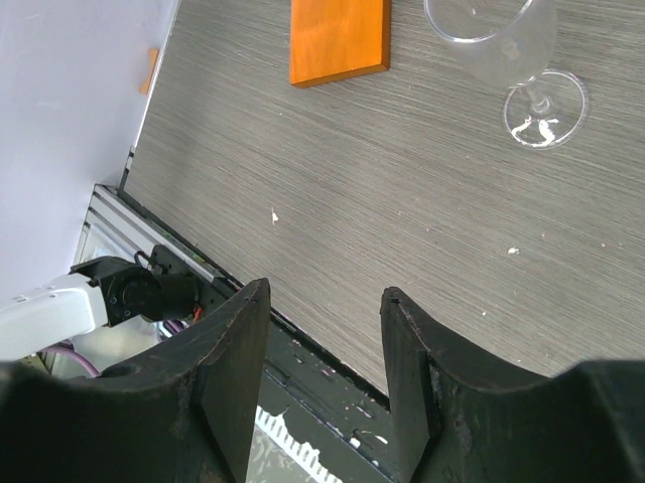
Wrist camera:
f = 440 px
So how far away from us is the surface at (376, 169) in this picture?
about 46.0 cm

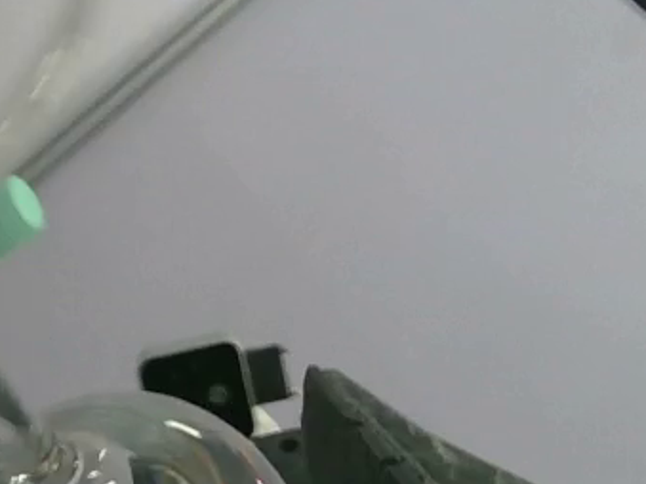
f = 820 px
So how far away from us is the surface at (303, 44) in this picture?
about 95.9 cm

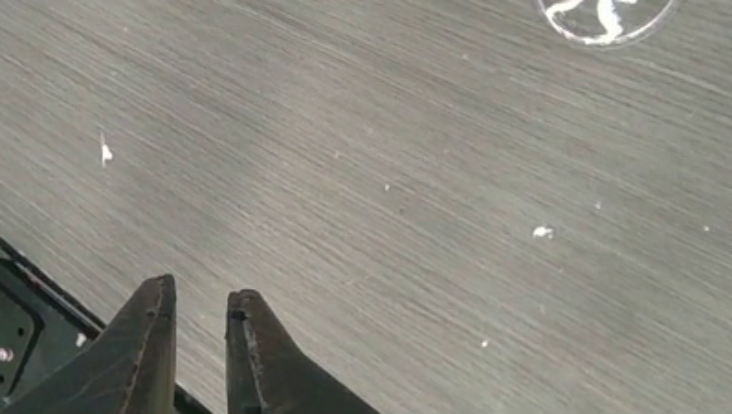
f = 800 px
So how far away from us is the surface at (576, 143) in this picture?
about 40.4 cm

